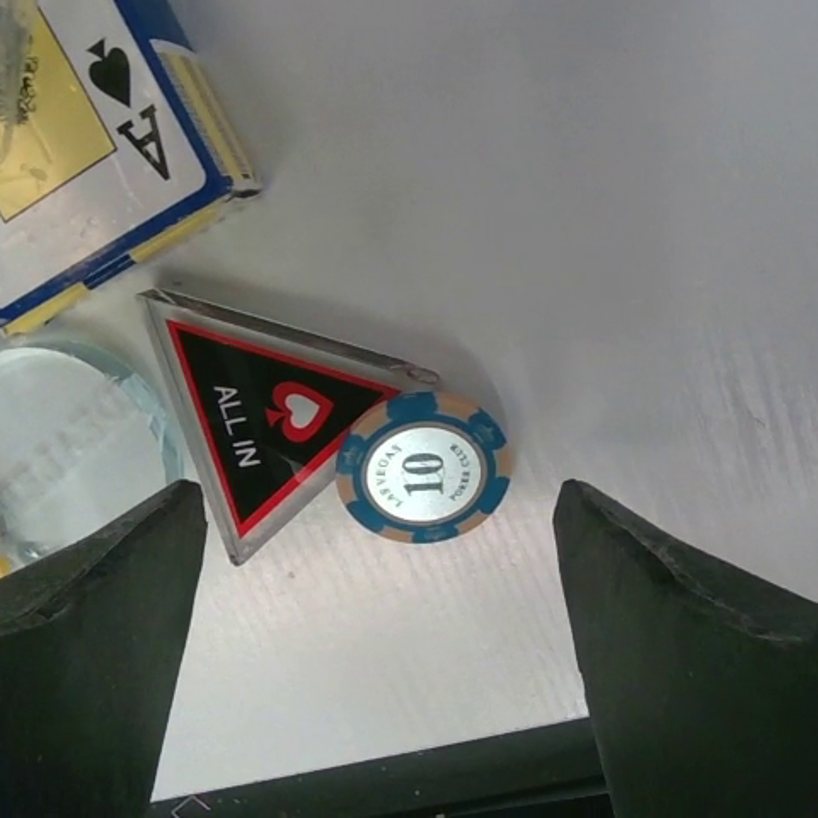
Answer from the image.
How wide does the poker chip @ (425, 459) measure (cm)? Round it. 4 cm
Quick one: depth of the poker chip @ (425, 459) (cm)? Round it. 16 cm
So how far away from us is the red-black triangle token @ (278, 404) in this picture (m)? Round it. 0.17 m
